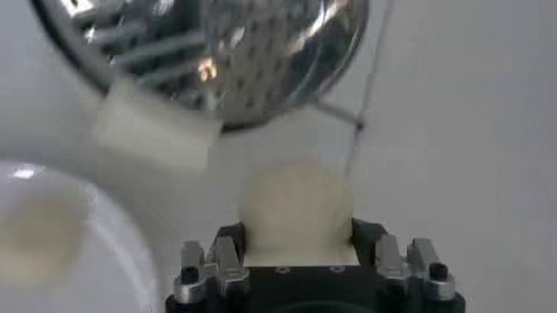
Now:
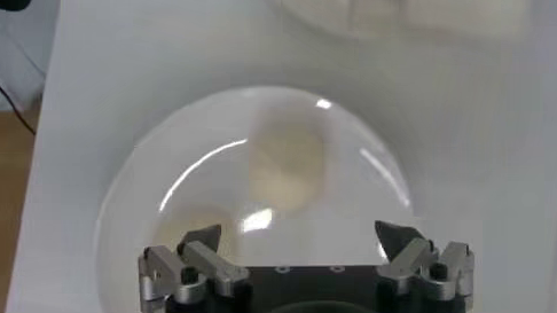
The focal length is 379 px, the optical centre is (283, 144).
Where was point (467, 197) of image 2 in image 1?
hidden
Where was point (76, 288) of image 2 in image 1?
out of view
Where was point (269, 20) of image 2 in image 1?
[63, 99]
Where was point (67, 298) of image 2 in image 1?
out of view
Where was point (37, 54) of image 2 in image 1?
out of view
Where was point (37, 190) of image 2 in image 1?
out of view
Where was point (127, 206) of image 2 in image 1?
out of view
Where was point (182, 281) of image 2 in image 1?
on the gripper
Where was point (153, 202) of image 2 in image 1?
out of view
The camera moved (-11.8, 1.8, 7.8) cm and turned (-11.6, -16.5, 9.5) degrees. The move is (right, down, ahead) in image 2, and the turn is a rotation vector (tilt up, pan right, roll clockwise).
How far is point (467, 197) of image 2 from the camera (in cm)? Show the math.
In image 1: hidden, so can't triangulate
Depth ~ 43.4 cm
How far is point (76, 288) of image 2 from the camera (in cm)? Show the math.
In image 1: out of view, so can't triangulate
Depth ~ 35.1 cm
